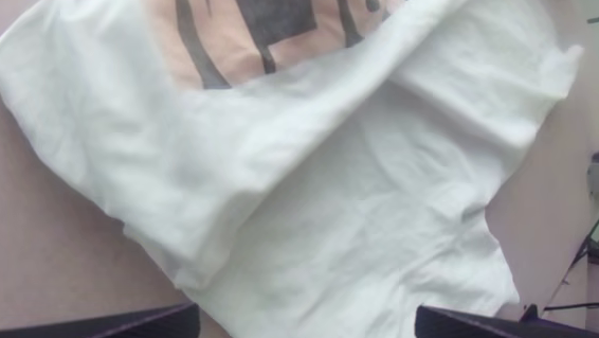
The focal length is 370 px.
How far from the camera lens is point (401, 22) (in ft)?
0.771

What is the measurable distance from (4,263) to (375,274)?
241mm

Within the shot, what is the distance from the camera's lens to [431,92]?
28.2 centimetres

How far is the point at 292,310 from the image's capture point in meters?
0.207

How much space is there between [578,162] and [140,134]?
1.996 feet

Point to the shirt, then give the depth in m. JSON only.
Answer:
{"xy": [373, 206], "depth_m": 0.258}

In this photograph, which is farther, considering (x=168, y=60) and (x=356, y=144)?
(x=356, y=144)

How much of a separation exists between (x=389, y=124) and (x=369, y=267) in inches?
4.23

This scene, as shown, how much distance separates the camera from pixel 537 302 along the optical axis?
0.384 meters

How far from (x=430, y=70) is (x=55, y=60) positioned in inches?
10.69

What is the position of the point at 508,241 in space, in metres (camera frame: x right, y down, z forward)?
(0.228, 0.072, 0.346)

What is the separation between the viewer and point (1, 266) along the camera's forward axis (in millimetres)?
147

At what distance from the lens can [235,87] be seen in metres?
0.169

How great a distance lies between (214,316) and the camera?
0.638 ft

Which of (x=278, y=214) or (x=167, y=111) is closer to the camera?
(x=167, y=111)

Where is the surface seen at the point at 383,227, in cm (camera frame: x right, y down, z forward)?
(6.2, 4.2, 26.1)

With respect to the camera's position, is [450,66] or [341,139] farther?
[450,66]

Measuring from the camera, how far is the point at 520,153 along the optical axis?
30.7 cm
